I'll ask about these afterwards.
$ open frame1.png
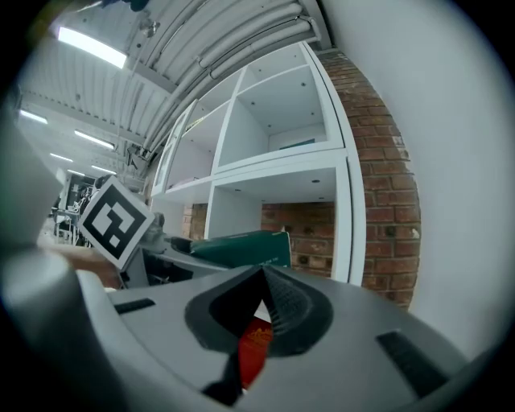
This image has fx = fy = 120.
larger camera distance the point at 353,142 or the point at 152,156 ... The point at 152,156
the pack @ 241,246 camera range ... 161mm
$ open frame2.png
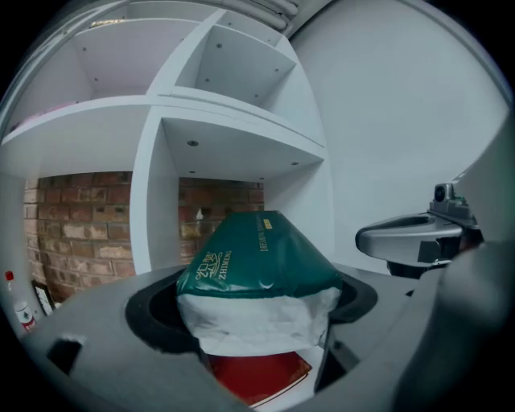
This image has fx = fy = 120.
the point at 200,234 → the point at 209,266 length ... 354mm
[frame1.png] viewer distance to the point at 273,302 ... 85mm
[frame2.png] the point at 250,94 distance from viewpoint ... 360mm
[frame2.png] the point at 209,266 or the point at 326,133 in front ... The point at 209,266
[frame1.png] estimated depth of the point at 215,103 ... 626mm
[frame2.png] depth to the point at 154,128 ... 81mm
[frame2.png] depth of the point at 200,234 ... 374mm
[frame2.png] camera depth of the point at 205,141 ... 142mm
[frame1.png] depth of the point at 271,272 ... 92mm
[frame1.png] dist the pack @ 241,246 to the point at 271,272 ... 77mm
